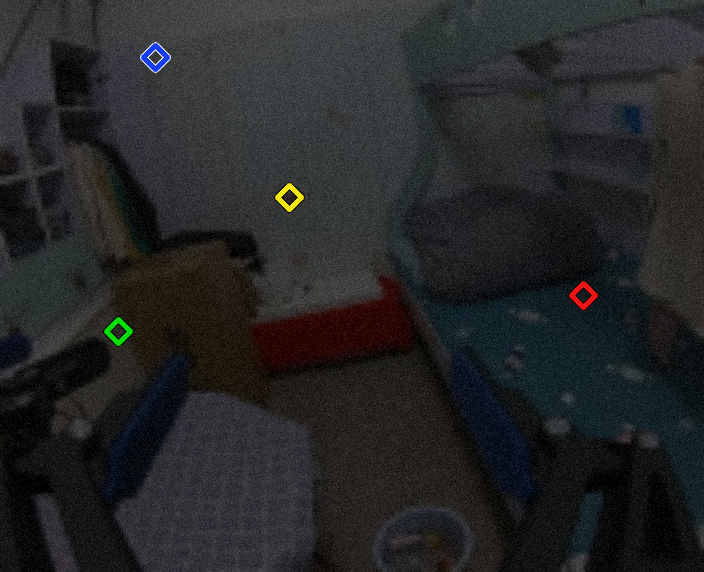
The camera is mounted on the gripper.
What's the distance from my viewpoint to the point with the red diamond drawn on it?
1.31 metres.
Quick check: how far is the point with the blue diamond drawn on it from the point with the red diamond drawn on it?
2.38 metres.
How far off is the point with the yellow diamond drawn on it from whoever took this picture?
1.87 metres.
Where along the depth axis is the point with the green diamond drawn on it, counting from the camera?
1.25 metres.
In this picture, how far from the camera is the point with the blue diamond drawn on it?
1.45 metres.
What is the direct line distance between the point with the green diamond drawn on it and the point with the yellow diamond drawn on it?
1.10 metres.
